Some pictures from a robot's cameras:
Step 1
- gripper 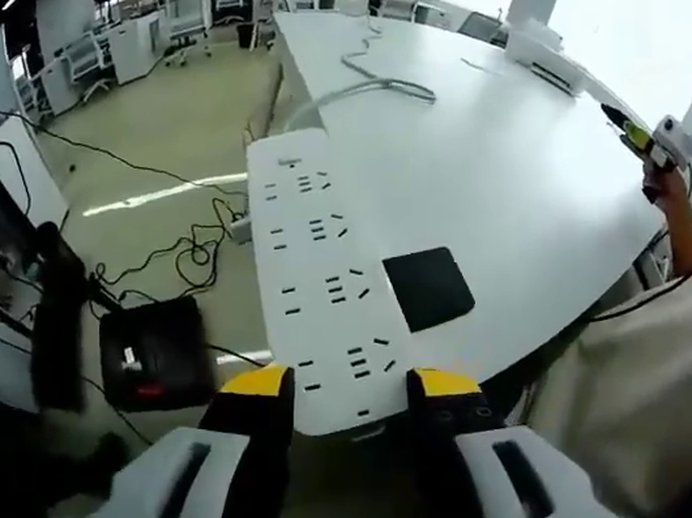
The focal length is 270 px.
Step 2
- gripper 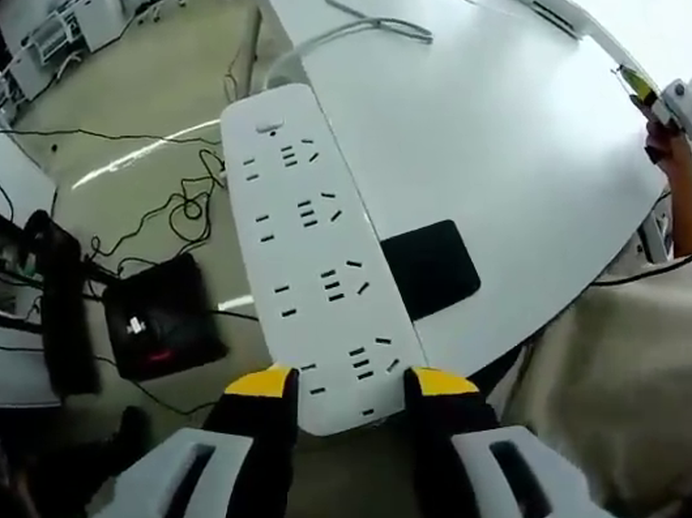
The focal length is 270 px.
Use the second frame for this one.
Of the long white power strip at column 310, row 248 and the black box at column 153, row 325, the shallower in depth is the long white power strip.
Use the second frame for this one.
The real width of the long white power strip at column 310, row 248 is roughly 2.8 inches.
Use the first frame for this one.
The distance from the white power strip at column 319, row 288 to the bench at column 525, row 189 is 9.8 inches.
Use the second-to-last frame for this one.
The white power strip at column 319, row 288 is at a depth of 5.9 inches.
